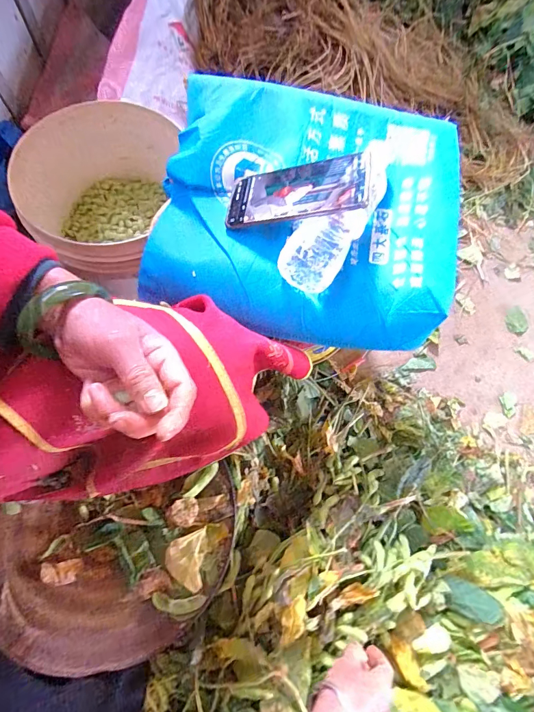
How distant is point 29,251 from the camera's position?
0.278 m

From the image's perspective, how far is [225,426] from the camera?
0.339 m

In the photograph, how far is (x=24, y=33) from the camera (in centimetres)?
82.5

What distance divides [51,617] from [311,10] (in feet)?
4.192

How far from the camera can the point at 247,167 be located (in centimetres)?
47.3

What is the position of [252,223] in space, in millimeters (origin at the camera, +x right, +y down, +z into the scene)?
(-17, -150, 433)

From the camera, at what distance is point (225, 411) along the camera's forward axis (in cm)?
32.1

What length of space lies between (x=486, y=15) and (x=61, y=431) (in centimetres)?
146.5

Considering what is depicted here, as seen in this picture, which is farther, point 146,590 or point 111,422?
point 146,590

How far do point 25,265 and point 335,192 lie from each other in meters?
0.293

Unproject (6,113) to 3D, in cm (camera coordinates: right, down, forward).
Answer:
(-55.9, -52.1, 82.0)

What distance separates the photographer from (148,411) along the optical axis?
248mm

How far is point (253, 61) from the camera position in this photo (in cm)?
89.0

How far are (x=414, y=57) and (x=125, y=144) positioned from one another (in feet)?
2.673

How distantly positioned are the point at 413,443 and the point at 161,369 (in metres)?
0.592

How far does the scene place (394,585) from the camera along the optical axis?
49.9 centimetres

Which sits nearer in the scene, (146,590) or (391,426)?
(146,590)

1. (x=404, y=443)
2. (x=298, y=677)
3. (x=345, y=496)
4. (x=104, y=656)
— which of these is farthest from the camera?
(x=404, y=443)

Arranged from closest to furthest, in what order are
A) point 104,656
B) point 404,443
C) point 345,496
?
point 104,656, point 345,496, point 404,443

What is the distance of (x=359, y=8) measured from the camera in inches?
41.56

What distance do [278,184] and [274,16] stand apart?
808 millimetres

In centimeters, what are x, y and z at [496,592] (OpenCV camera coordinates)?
(31.3, 32.3, 52.2)
